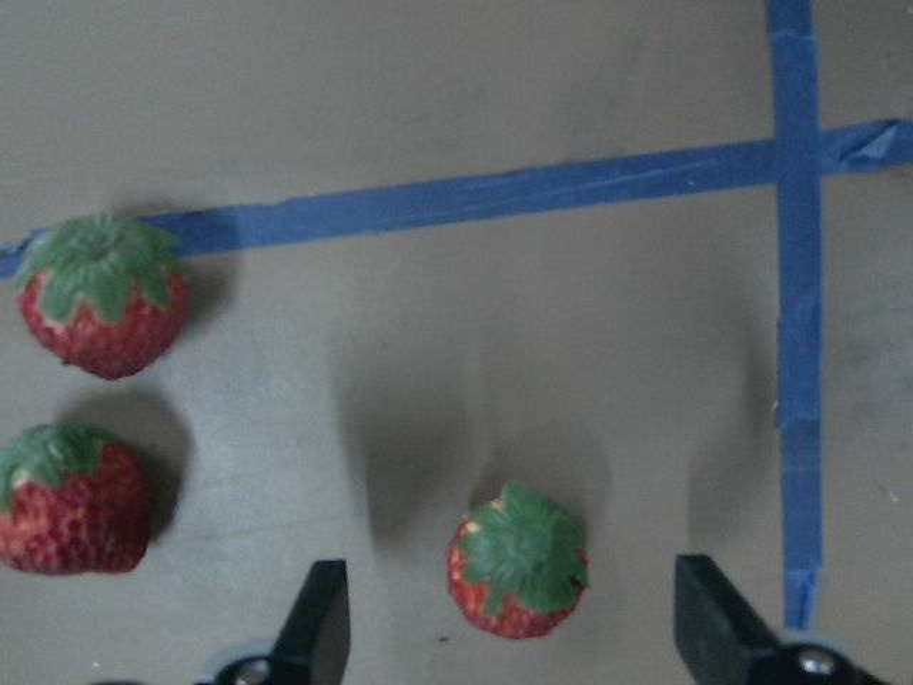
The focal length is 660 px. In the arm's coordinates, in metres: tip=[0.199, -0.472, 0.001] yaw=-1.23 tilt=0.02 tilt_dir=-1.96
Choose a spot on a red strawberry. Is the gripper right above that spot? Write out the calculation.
Red strawberry: pixel (100, 284)
Going straight down, the gripper lands at: (509, 583)
Offset right in the image: about -0.078 m
Offset up in the image: about 0.074 m
Image right, in the arm's axes = (cos(yaw), sin(yaw)) = (cos(-1.23), sin(-1.23)) = (0.334, -0.942)
Image up, in the arm's axes = (-sin(yaw), cos(yaw)) = (0.942, 0.334)
Move = offset right * image right + offset up * image up = -0.078 * (0.334, -0.942) + 0.074 * (0.942, 0.334) = (0.044, 0.098) m
New position = tip + move = (0.199, -0.472) + (0.044, 0.098) = (0.243, -0.374) m
Distance to move = sqrt(0.044^2 + 0.098^2) = 0.107 m
Lined up (within 0.02 m)? 0.107 >= 0.02, so no
